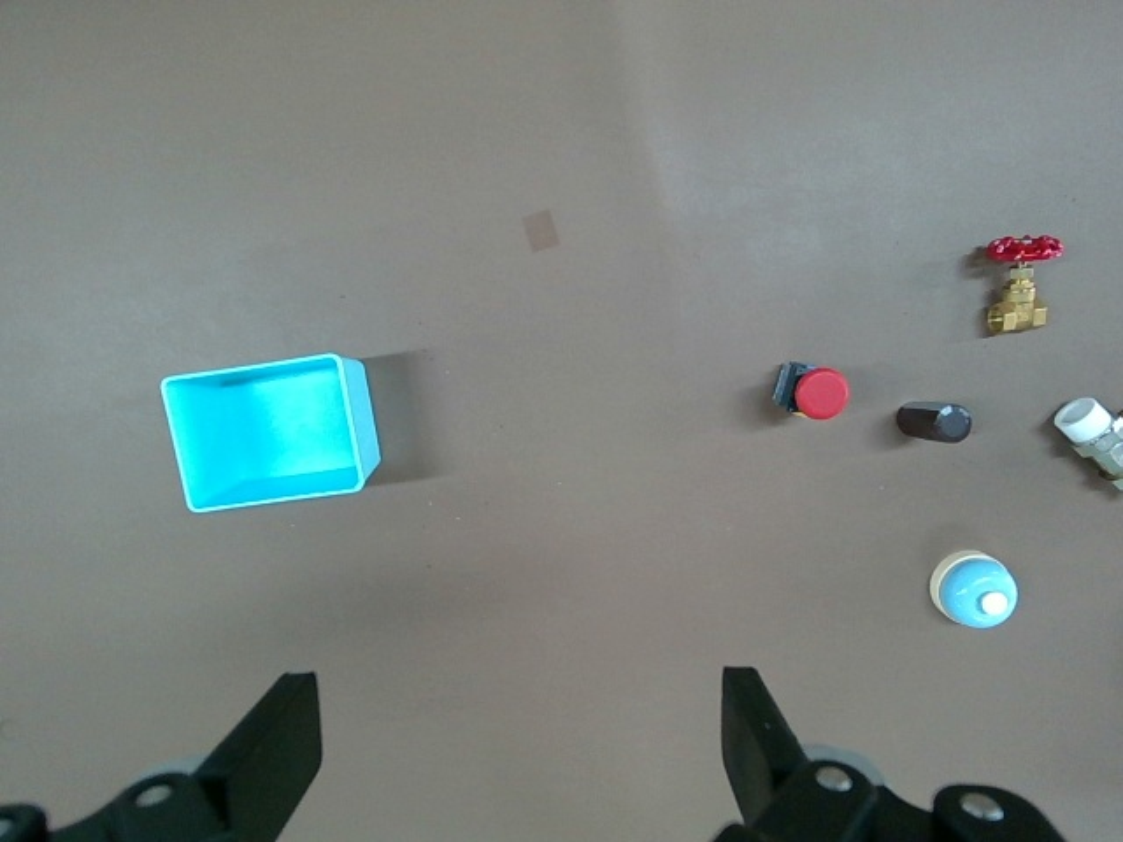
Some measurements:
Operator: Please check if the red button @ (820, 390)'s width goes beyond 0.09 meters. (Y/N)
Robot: N.
